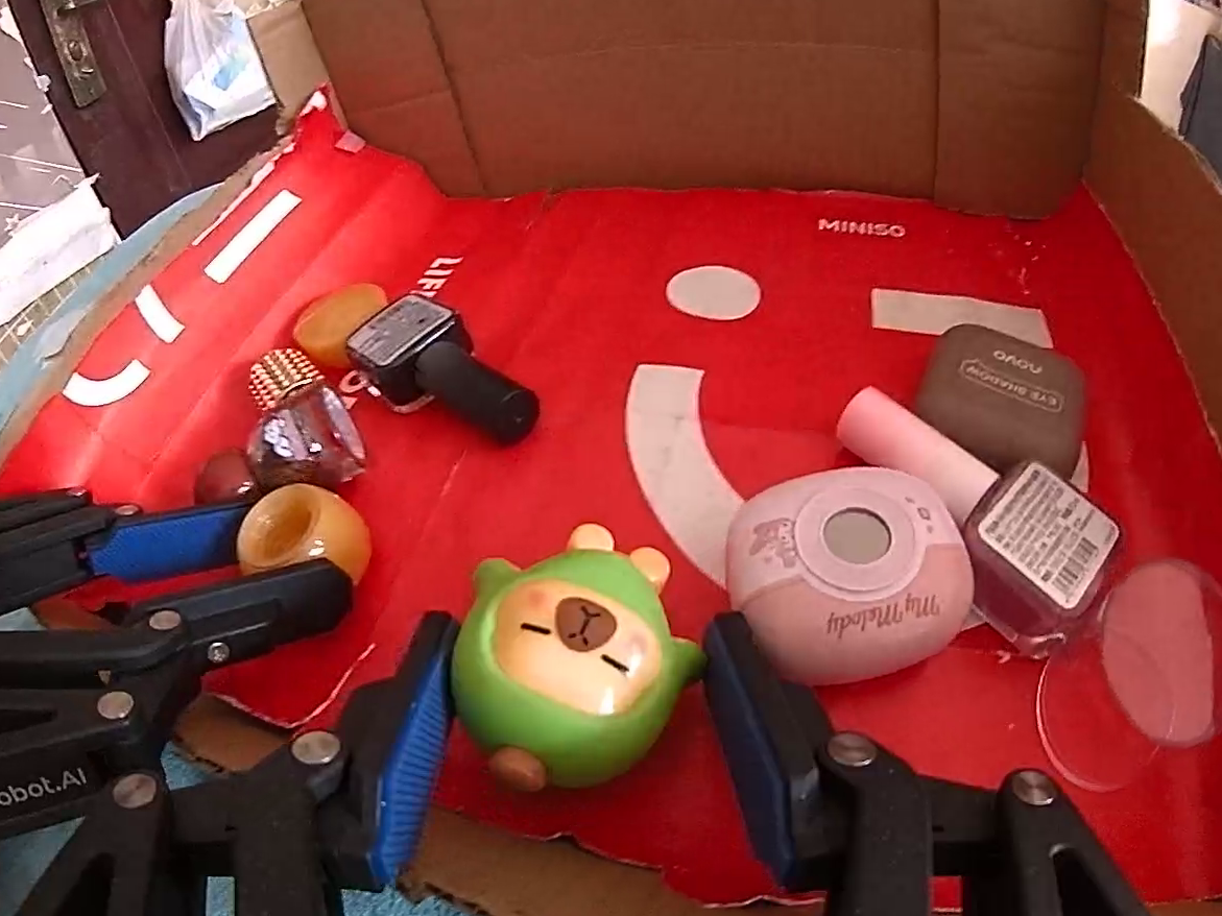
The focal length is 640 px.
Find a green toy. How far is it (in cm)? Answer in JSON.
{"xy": [570, 671], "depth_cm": 9.6}
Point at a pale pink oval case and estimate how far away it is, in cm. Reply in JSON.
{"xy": [848, 572], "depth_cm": 11.0}
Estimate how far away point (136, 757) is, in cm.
7.7
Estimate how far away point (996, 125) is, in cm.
18.3
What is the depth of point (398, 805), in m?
0.074
